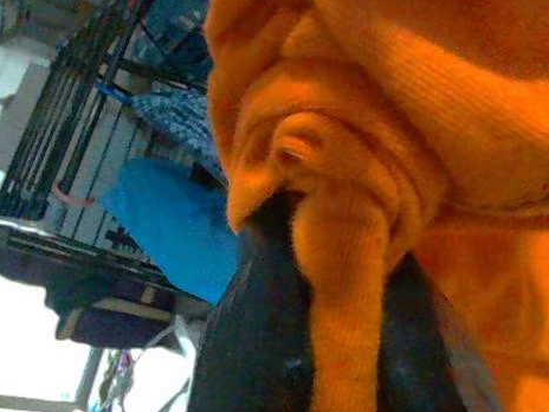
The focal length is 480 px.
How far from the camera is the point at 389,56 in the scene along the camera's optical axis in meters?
0.06

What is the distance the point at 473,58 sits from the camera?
5.9cm

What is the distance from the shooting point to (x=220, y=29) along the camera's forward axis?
81 millimetres

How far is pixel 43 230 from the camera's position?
78.3cm

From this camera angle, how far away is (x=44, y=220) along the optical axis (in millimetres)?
788

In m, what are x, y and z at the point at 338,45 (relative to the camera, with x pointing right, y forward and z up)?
(0.009, 0.067, 0.023)

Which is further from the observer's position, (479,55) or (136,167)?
(136,167)

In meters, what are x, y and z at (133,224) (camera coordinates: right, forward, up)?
(-0.239, 0.813, -0.031)

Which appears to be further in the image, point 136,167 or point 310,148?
point 136,167

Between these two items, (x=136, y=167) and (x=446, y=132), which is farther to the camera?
(x=136, y=167)

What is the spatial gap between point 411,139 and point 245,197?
0.03 m

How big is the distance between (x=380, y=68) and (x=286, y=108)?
15mm

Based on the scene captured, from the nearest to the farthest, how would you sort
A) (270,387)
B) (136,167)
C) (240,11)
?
(270,387) < (240,11) < (136,167)

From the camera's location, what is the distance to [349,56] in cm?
6.6

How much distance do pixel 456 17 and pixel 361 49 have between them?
0.01 m

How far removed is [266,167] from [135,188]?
2.709ft

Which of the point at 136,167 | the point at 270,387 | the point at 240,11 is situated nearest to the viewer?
the point at 270,387

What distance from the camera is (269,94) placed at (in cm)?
7.4

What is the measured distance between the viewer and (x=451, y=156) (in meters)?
0.06

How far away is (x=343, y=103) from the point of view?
64mm

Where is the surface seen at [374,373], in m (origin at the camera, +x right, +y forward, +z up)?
(0.012, 0.058, -0.020)

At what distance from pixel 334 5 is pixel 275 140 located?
2.0 centimetres
